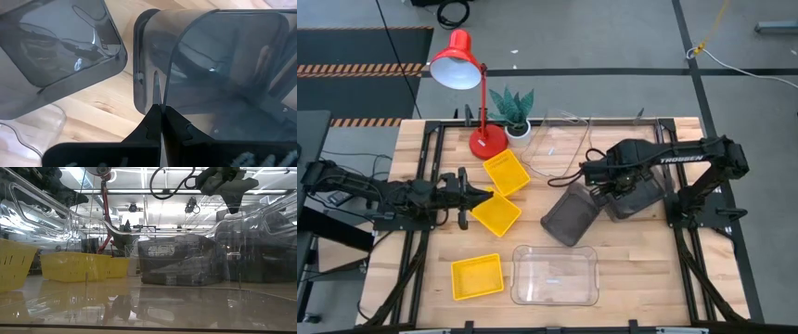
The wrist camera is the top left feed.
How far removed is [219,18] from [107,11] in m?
0.170

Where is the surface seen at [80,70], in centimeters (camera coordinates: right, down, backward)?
(-11.8, -2.5, -26.5)

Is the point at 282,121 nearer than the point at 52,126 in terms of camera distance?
Yes

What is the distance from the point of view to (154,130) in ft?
0.220

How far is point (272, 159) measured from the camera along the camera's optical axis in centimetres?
3.6

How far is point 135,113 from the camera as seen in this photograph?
12.14 inches

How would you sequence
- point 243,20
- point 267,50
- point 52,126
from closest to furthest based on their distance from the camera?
point 243,20, point 267,50, point 52,126

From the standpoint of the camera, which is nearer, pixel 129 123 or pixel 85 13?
pixel 85 13

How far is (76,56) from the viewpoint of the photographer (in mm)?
255

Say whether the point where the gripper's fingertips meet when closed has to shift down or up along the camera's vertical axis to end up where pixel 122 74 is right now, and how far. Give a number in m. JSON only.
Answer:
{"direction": "up", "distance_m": 0.036}

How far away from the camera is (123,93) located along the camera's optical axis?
0.290 meters

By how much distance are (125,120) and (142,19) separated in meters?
0.197

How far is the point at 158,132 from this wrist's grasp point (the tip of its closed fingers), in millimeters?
44

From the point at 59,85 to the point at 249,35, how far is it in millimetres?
331

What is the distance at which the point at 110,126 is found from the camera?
314 mm

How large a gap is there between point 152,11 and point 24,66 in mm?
234

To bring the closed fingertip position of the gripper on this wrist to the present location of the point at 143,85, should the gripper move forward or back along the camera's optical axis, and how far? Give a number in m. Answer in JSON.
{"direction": "forward", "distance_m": 0.163}

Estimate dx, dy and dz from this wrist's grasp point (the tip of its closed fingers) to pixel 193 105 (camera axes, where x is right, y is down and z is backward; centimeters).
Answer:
(6.9, 1.7, -15.0)

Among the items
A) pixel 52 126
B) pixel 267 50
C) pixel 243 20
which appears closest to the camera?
pixel 243 20

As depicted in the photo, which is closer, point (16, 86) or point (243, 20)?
point (243, 20)

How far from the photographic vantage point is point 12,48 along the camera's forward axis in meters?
0.240

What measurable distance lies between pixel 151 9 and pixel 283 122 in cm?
27.1

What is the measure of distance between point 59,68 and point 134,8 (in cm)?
16.4

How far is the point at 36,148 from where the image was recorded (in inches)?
12.40

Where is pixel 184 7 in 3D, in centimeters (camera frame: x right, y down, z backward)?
(6.0, -12.6, -24.4)

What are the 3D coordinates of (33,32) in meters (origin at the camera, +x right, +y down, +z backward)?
(-0.180, -0.082, -0.235)

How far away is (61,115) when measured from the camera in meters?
0.293
